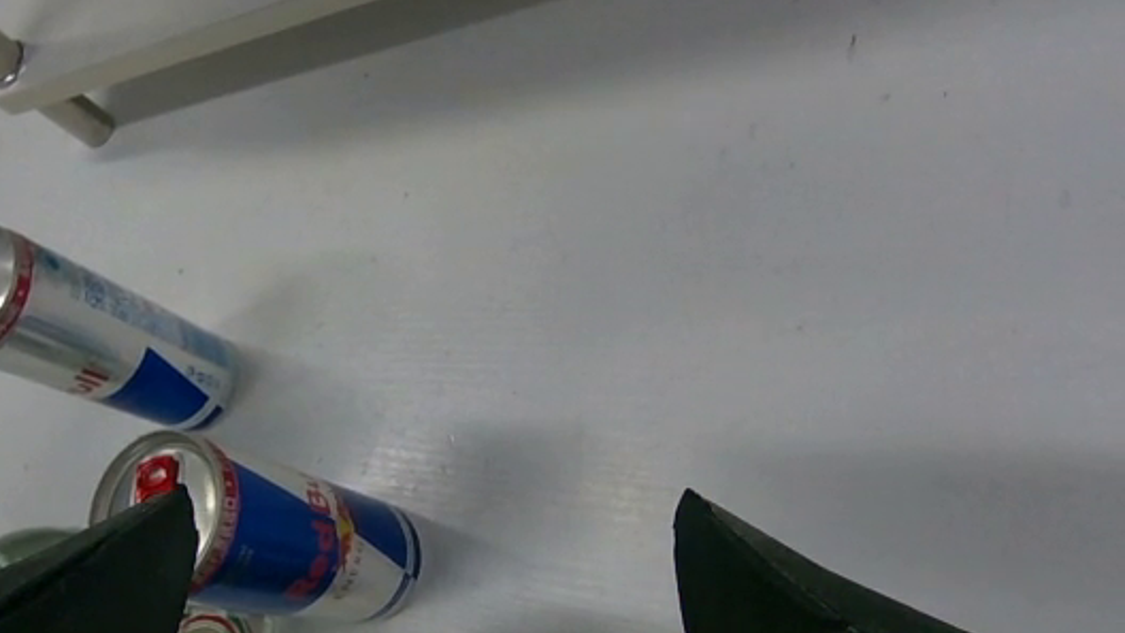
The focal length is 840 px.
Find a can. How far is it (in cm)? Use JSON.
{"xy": [9, 305], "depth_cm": 30.7}
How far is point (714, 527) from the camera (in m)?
0.126
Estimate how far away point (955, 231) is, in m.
0.304
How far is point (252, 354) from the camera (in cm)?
42.5
